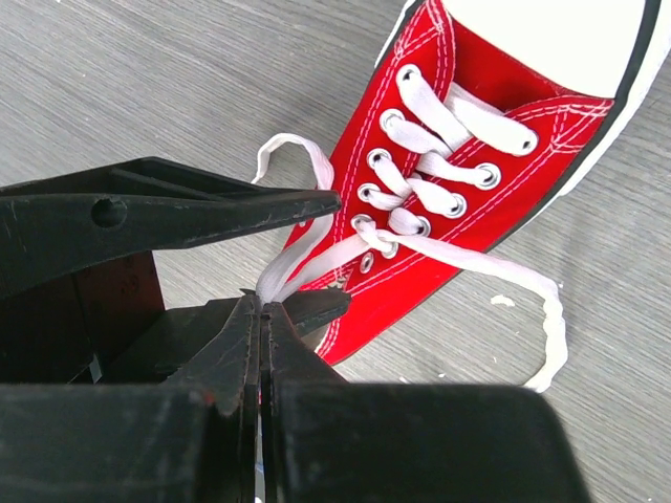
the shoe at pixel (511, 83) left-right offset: Right by 8.4 centimetres
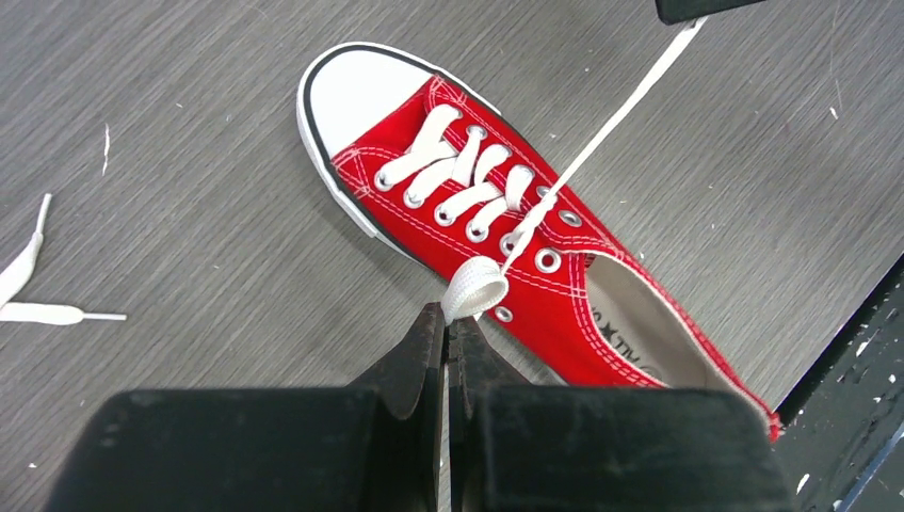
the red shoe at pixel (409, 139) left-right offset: Left by 1.6 centimetres
